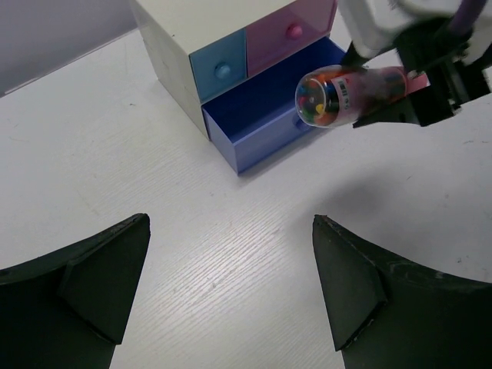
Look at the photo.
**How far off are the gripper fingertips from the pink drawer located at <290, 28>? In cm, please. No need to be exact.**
It's 33cm.

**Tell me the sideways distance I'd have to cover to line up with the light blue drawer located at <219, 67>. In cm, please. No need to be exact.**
For the light blue drawer located at <219, 67>: 2cm to the left.

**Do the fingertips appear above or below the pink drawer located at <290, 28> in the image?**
The fingertips appear below the pink drawer located at <290, 28> in the image.

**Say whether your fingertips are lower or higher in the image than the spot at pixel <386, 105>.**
In the image, the fingertips appear lower than the spot at pixel <386, 105>.

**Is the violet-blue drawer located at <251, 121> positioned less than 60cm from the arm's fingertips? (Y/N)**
Y

